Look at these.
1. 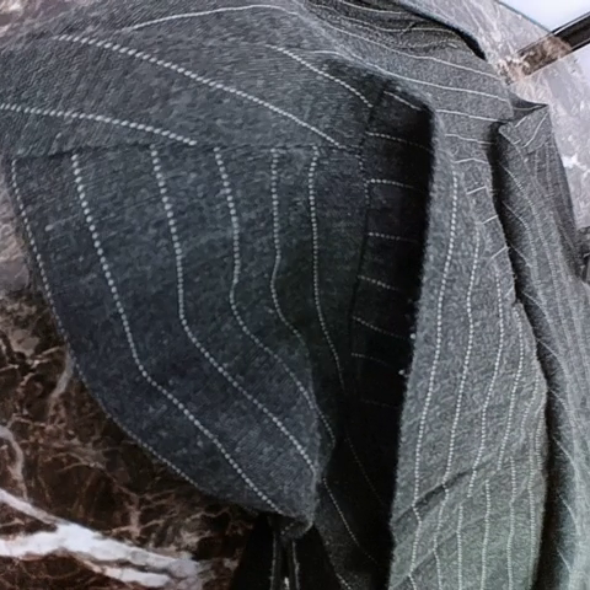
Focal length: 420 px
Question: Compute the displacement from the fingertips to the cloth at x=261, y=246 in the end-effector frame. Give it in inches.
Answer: Move 0.2 inches to the left, 2.3 inches up and 1.3 inches forward.

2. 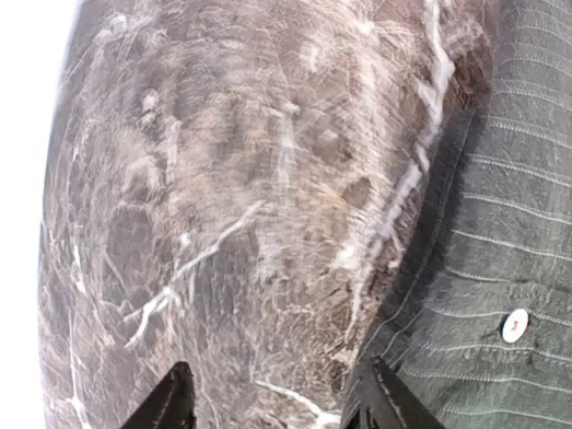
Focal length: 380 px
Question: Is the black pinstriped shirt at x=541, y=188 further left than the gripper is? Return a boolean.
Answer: False

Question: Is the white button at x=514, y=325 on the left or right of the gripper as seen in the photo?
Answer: It's right for the white button at x=514, y=325.

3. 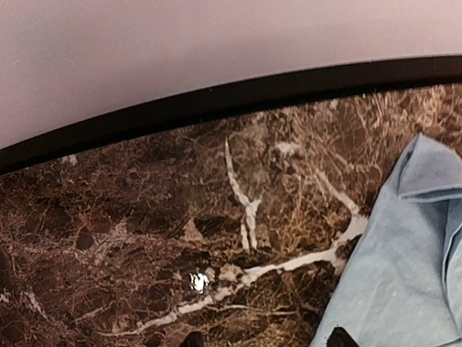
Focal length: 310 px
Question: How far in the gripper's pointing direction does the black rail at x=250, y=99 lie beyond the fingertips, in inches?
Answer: About 6.2 inches along the axis.

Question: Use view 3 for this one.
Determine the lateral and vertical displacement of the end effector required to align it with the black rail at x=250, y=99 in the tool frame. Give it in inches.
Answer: Translate 0.4 inches to the left and 2.0 inches up.

